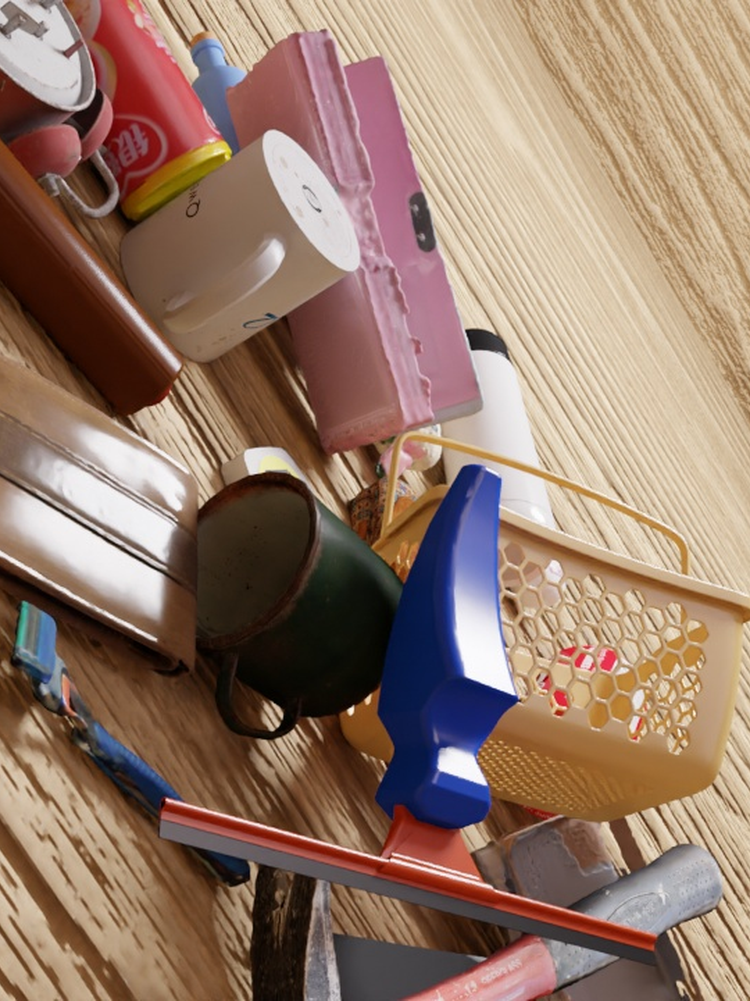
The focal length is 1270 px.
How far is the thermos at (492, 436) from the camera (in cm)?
94.3
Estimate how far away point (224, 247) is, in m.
0.62
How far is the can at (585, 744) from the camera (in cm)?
80.1
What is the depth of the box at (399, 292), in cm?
75.9
